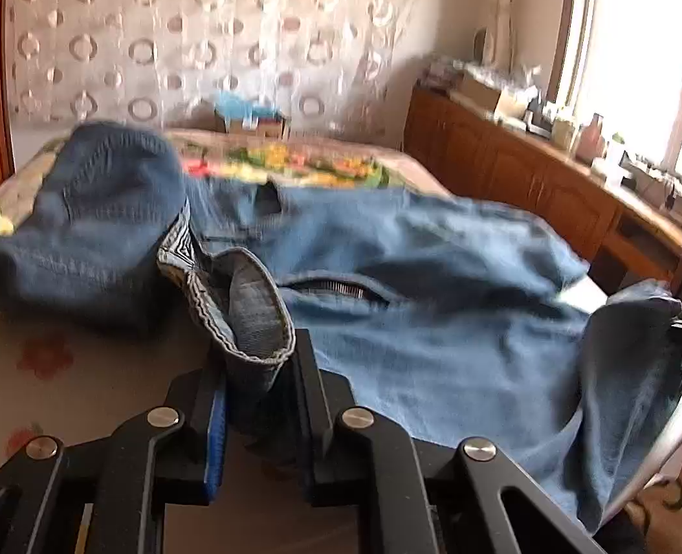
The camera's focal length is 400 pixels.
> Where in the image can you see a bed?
x=56, y=387
